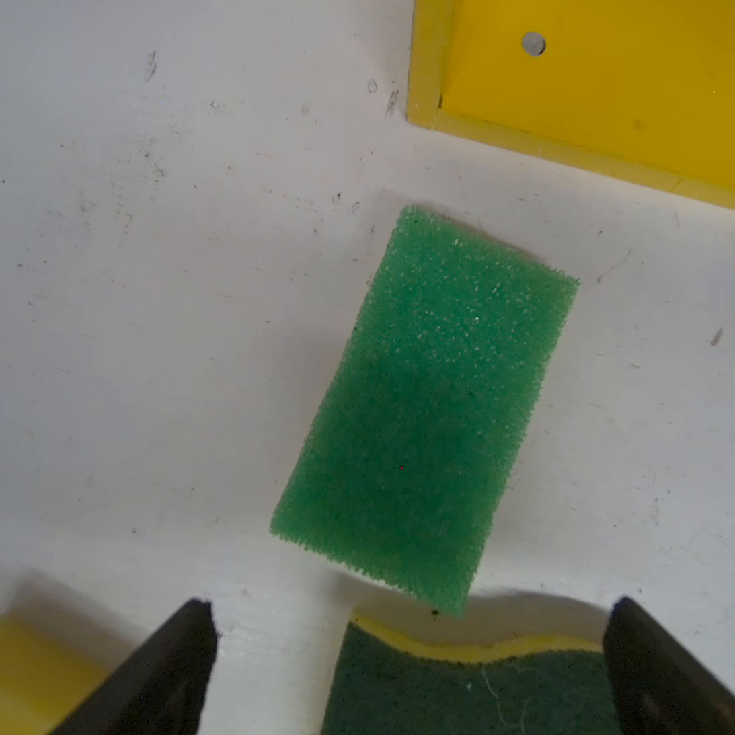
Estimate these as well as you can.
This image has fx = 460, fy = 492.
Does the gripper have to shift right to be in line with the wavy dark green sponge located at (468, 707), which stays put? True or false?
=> true
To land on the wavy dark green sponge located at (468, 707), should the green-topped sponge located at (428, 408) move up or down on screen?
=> down
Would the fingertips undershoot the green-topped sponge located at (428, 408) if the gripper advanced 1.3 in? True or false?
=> true
